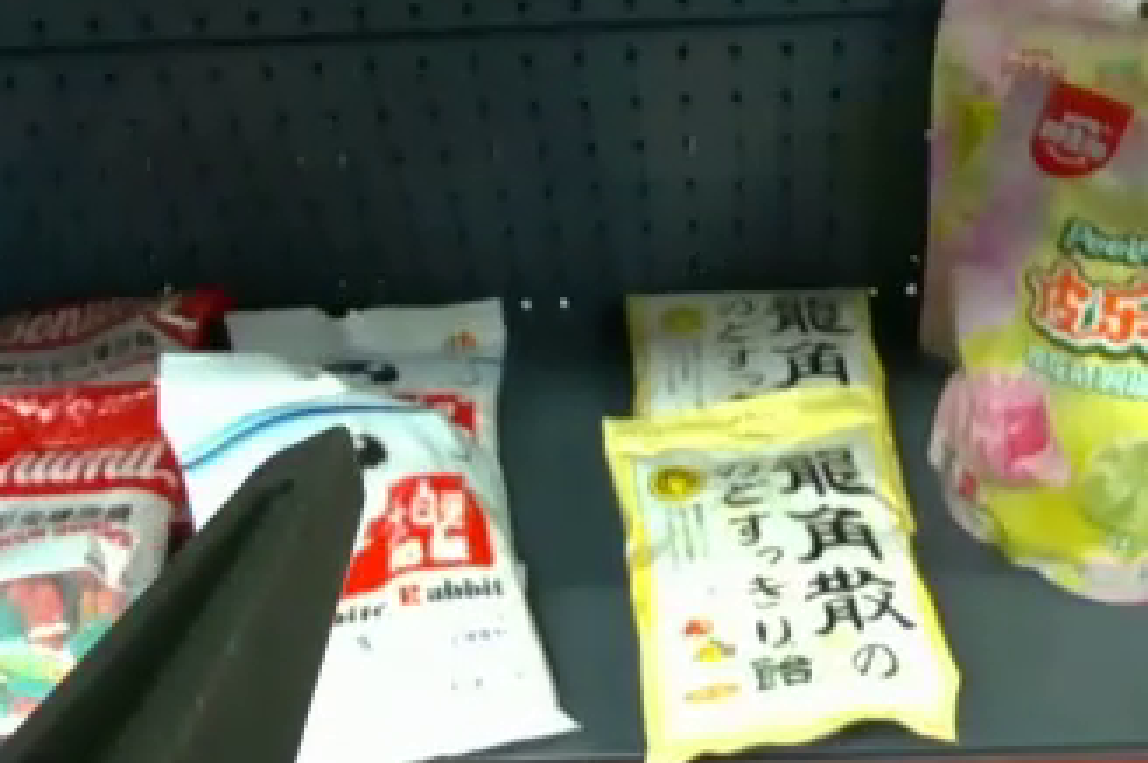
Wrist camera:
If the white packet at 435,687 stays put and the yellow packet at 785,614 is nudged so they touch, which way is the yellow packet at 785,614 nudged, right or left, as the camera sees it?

Left.

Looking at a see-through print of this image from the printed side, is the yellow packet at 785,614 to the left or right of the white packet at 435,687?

Right.

